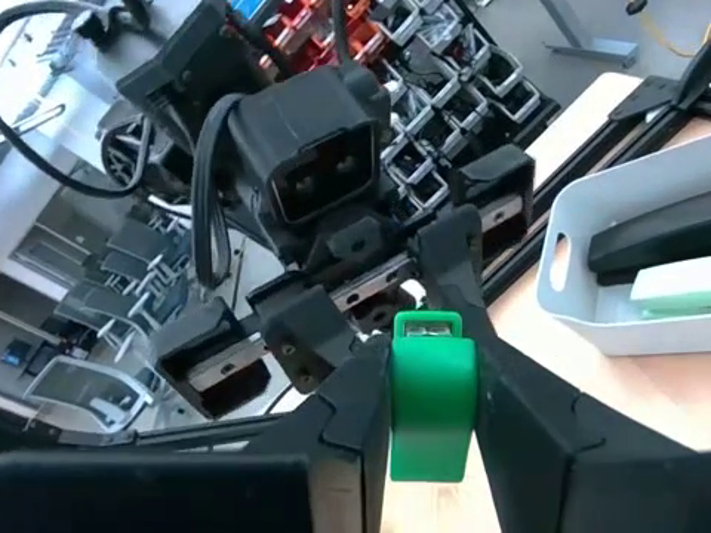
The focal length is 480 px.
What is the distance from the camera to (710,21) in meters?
1.598

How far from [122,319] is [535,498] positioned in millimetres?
4302

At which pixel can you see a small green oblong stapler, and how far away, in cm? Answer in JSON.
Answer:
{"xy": [431, 393], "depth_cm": 9.4}

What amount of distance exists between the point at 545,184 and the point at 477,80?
1.601 metres

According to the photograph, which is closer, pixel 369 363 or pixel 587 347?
pixel 369 363

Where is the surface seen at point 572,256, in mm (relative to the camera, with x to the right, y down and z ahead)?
(188, -8, 404)

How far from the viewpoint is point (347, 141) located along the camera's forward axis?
0.175 m

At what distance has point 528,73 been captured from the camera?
2410mm

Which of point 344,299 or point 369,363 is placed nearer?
point 369,363

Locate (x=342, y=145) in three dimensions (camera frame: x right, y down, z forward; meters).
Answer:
(-0.004, -0.044, 0.175)

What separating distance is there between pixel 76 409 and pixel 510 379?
12.574 feet

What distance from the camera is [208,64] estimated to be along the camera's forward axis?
0.209 meters

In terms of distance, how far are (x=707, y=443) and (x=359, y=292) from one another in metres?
0.264

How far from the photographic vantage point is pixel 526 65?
2467 mm

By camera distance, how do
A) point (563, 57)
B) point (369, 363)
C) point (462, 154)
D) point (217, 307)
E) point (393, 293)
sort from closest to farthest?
1. point (369, 363)
2. point (217, 307)
3. point (393, 293)
4. point (462, 154)
5. point (563, 57)

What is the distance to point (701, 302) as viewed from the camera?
1.012ft

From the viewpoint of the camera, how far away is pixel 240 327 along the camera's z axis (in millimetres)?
200

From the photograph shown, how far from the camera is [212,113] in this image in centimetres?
19.0
